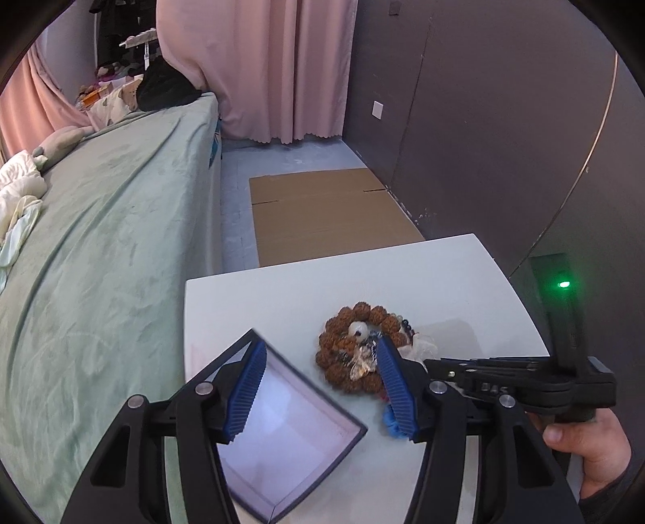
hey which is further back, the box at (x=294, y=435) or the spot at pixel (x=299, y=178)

spot at pixel (x=299, y=178)

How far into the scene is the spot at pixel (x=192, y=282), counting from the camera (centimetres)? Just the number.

27.6

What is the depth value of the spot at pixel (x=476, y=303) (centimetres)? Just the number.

28.8

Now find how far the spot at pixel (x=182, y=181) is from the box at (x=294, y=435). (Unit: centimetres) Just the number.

50.1

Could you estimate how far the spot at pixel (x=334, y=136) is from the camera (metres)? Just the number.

1.604

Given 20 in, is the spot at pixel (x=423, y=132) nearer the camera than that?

No

